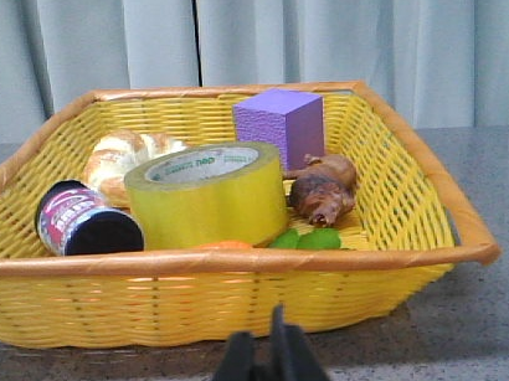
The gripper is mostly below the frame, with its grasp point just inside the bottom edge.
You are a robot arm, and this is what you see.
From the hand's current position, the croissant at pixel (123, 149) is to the left.
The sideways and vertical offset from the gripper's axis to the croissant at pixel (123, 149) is 11.4 centimeters to the left and 5.9 centimeters down.
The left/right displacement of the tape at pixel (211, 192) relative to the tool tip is 3.3 centimeters to the left.
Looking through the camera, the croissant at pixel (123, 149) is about 49.9 centimeters away.
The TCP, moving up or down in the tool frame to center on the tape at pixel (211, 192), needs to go 5.4 centimeters down.
